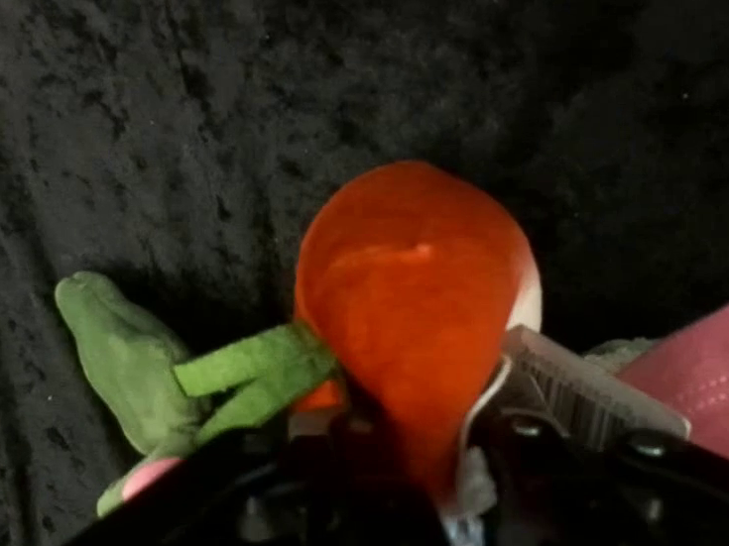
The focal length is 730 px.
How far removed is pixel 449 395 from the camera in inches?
5.58

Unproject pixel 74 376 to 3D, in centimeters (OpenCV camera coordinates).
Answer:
(-10.5, 3.8, 25.3)

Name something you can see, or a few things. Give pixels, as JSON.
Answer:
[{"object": "barcode tag", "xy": [584, 386]}, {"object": "orange plush toy", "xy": [416, 274]}]

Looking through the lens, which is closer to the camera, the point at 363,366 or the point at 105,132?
the point at 363,366

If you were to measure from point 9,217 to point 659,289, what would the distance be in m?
0.199

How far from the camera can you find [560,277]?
0.656ft

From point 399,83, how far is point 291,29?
31mm

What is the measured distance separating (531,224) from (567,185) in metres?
0.013

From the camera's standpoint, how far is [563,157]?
187mm

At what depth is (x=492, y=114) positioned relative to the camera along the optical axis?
0.614 ft

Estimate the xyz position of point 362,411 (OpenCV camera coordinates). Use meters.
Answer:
(-0.001, 0.026, 0.137)

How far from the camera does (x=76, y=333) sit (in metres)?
0.236

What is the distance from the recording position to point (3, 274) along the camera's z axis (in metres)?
0.244

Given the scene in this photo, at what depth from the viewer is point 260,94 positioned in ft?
0.650

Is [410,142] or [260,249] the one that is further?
[260,249]

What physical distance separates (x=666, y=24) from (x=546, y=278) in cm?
6.6

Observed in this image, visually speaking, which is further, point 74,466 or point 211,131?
point 74,466

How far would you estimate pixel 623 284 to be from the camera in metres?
0.197
